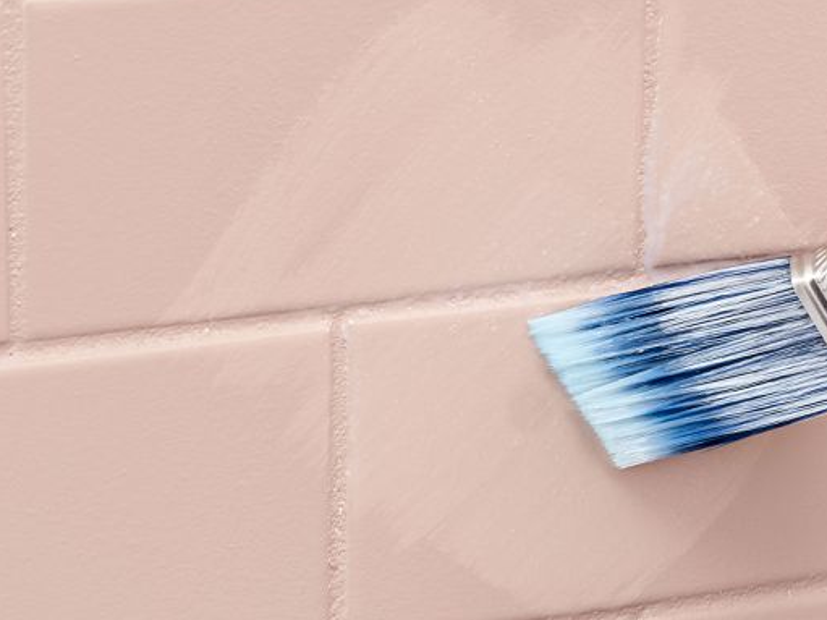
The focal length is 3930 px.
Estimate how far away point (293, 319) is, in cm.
87.7
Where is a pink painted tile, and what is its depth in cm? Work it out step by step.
Position in the image: (327, 138)
Edge pixels: (31, 182), (638, 89)
Apparent span = sqrt((638 - 31)^2 + (182 - 89)^2) = 614 px
Physical span ≈ 13.5 cm
Depth = focal length * physical span / apparent span = 3930 * 13.5 / 614 = 86.4 cm
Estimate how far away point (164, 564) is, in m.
0.879
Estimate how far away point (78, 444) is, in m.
0.864
